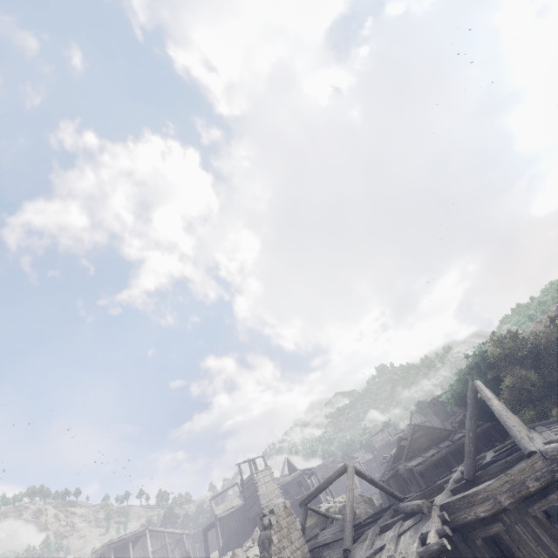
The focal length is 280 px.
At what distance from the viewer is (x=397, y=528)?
11.6 metres

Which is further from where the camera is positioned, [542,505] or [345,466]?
[345,466]

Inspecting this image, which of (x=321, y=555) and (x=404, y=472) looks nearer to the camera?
(x=321, y=555)

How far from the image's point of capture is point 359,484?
72.9 meters

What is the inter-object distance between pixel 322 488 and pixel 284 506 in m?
6.41

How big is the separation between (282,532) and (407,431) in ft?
255

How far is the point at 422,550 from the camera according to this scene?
9531mm

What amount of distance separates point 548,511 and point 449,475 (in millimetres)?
4769

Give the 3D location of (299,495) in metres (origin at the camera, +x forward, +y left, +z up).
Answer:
(43.44, -3.19, -33.73)

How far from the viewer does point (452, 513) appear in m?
11.1

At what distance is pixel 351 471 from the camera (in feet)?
56.9

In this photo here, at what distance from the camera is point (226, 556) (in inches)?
1049

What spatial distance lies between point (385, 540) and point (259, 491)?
2992 cm

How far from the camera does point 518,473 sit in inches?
404

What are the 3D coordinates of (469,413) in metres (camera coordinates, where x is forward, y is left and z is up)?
(14.28, -9.75, -6.90)

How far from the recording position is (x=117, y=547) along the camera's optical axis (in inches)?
1533

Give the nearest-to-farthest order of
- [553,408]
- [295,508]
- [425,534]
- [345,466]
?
[425,534] < [345,466] < [553,408] < [295,508]

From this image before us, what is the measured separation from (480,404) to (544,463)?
141 ft

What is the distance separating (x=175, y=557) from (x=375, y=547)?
47.1 m

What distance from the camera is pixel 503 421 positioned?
1195 cm

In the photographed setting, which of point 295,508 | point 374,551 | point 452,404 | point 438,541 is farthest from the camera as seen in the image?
point 452,404

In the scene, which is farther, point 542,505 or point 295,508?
point 295,508

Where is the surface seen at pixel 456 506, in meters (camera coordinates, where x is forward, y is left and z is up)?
(11.06, -7.04, -9.01)
